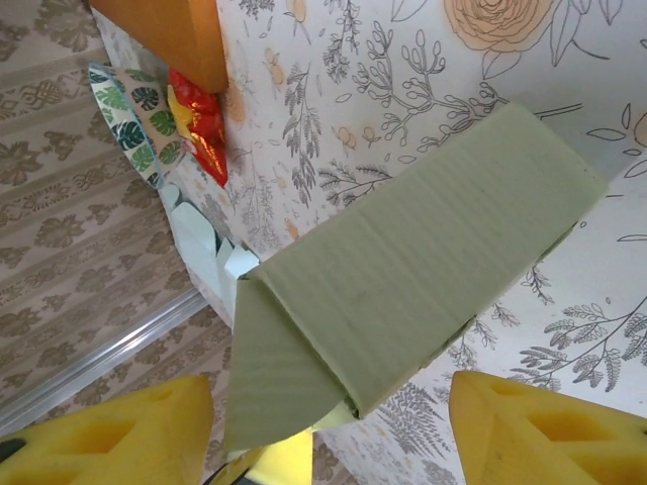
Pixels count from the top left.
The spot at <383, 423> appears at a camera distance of 42.8 centimetres.
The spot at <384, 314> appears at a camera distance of 9.2 centimetres.
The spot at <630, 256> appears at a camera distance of 13.8 centimetres.
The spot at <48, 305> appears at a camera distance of 68.3 centimetres.
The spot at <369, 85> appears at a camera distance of 18.8 centimetres.
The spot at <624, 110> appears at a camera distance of 11.7 centimetres.
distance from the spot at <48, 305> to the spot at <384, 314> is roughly 78.1 centimetres
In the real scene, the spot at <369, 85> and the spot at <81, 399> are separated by 91.4 centimetres, point to point.
